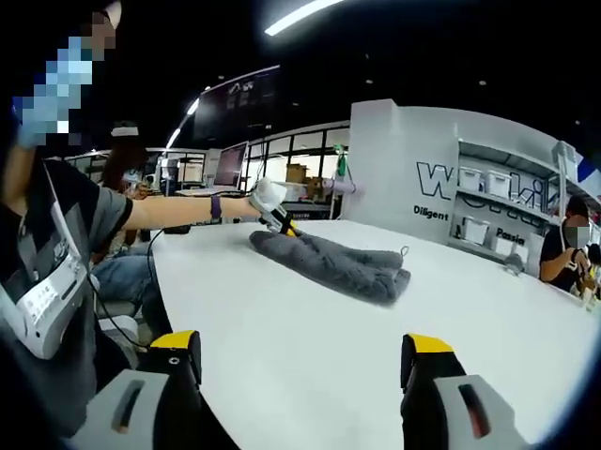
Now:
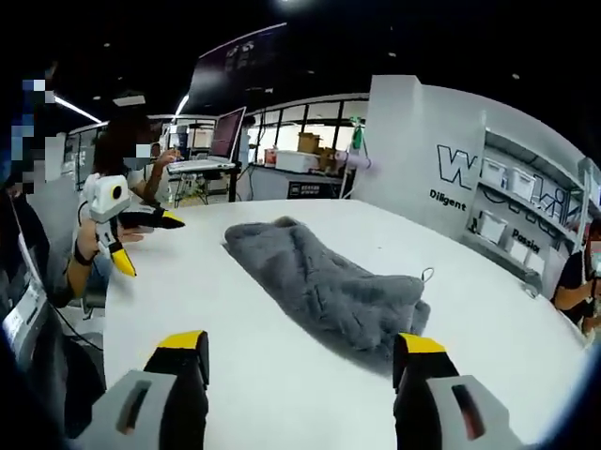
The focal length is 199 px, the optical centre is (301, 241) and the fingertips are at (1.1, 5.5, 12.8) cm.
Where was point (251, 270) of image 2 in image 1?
[275, 257]
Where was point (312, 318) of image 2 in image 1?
[327, 273]
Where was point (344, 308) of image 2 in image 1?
[348, 263]
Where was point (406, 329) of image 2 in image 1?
[391, 277]
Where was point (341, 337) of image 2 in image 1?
[348, 280]
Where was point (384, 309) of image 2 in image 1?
[374, 268]
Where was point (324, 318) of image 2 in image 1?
[336, 270]
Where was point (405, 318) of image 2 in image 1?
[390, 273]
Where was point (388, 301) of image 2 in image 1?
[376, 265]
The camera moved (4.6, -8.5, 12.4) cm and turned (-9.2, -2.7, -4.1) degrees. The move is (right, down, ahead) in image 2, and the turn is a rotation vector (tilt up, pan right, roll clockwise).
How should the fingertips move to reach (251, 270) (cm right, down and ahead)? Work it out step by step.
Match in image 1: (275, 257)
Lens distortion: small
Without the rotation = (275, 257) rotated by (9.2, 2.7, 4.1) degrees = (285, 223)
Disparity in y = 223 - 270 = -47 px
Pixels from centre = 223 - 241 = -18 px
Depth = (focal length * move down - pixels from centre * move ahead) / disparity = (199 * (-8.5) - (-18) * 12.4) / (-47) = (-1691.5 - (-223.2)) / (-47) = -1468.3 / (-47) = 31.2 cm
Right of the camera ≈ -8.2 cm
Down from the camera ≈ 4.7 cm
Offset = (right, down, depth) - fingertips = (-8.2, 4.7, 31.2) - (1.1, 5.5, 12.8) = (-9.3, -0.8, 18.4) cm
If I closed now, would that point be between the fingertips? no
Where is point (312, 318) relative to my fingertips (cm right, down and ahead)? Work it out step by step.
Match in image 1: (327, 273)
Lens distortion: small
Without the rotation = (327, 273) rotated by (9.2, 2.7, 4.1) degrees = (335, 243)
Disparity in y = 243 - 318 = -75 px
Pixels from centre = 243 - 241 = 2 px
Depth = (focal length * move down - pixels from centre * move ahead) / disparity = (199 * (-8.5) - 2 * 12.4) / (-75) = (-1691.5 - 24.8) / (-75) = -1716.3 / (-75) = 22.9 cm
Right of the camera ≈ 1.3 cm
Down from the camera ≈ 9.4 cm
Offset = (right, down, depth) - fingertips = (1.3, 9.4, 22.9) - (1.1, 5.5, 12.8) = (0.2, 3.9, 10.1) cm
If I closed now, would that point be between the fingertips? no
